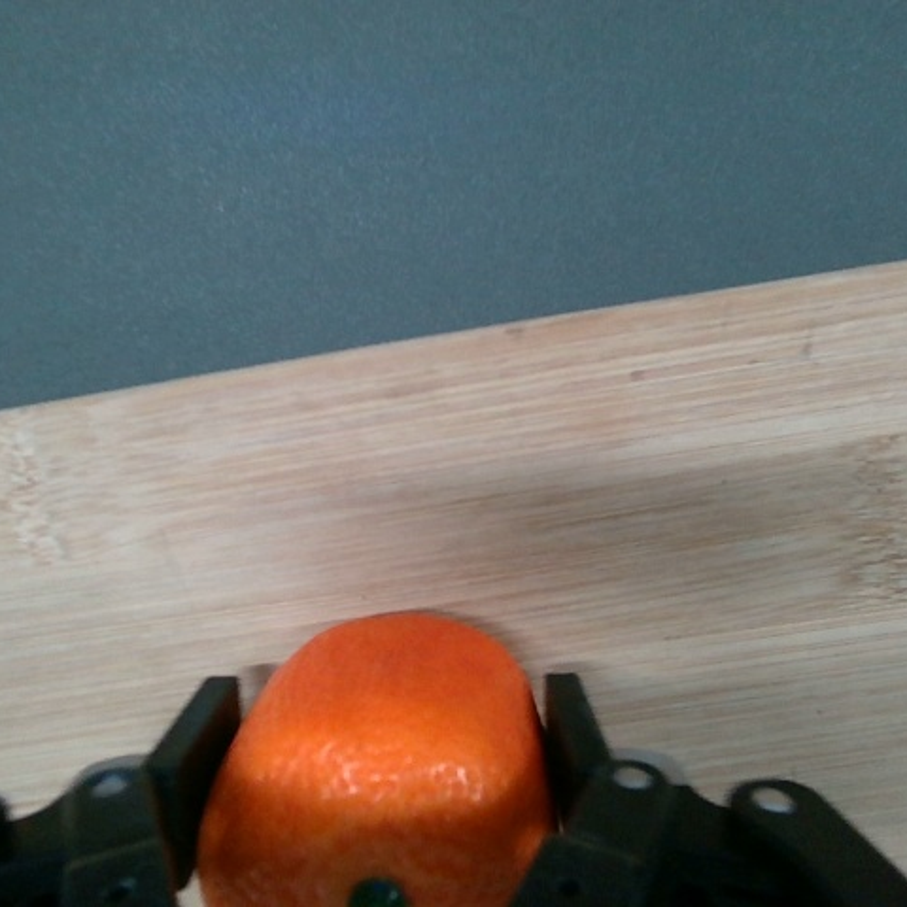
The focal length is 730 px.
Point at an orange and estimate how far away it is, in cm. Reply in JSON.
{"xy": [382, 779], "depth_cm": 11.5}
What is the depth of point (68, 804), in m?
0.11
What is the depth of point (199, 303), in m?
0.17
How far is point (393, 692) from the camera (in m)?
0.13
